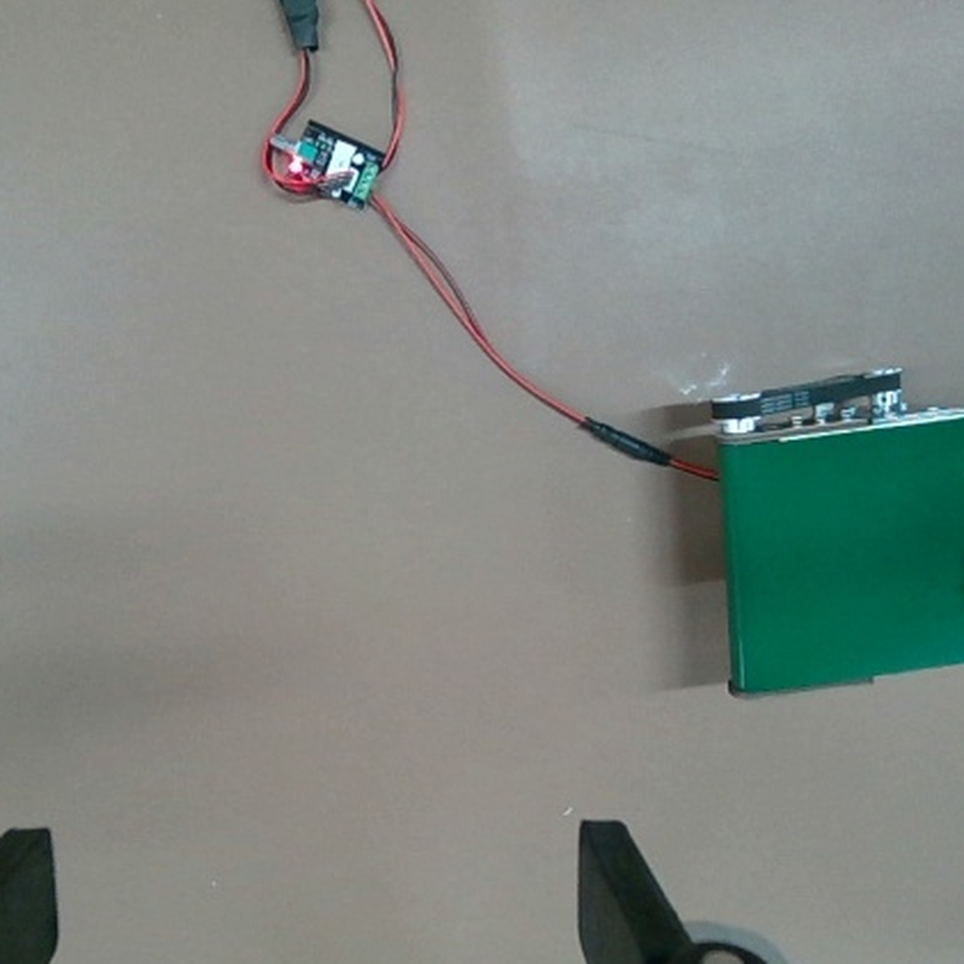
<question>The small circuit board near (328, 154): how far above or below the gripper axis, as the wrist camera sees it? Tell me briefly.</question>
<answer>That's 23.7 cm up, gripper frame.</answer>
<question>How far forward of the tool tip is the small circuit board near (328, 154), along the tool axis? Tell me briefly.</question>
<answer>About 37.3 cm, forward only.</answer>
